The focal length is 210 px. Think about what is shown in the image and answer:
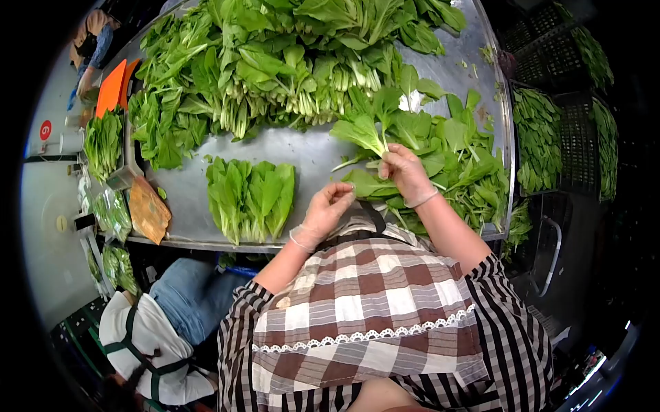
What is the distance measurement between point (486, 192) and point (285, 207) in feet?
1.686

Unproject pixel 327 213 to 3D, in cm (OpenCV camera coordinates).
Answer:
(-2.6, 0.9, 38.9)

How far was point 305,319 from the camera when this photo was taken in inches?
8.08

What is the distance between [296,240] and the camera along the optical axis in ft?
1.233

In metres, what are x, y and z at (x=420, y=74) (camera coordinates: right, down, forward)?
(0.208, -0.356, 0.448)

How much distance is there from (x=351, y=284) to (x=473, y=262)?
245 millimetres

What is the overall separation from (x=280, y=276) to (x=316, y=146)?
0.322 meters

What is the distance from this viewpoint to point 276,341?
18.8 centimetres

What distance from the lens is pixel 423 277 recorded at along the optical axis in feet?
0.708

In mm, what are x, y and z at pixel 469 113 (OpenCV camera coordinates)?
(334, -250, 438)

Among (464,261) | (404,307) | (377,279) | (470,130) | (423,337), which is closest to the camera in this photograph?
(423,337)

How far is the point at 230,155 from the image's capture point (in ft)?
1.712

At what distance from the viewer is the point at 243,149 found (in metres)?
0.518

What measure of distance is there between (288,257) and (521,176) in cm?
81.3

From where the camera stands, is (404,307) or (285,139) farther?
(285,139)

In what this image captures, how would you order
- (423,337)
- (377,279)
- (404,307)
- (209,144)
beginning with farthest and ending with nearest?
(209,144)
(377,279)
(404,307)
(423,337)

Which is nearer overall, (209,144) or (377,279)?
(377,279)

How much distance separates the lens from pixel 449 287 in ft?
0.647

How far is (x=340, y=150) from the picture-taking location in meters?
0.504

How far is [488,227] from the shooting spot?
519 mm

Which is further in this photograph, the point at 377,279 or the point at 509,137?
the point at 509,137

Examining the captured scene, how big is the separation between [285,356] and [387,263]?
0.164 m

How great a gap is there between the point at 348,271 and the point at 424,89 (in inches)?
18.80
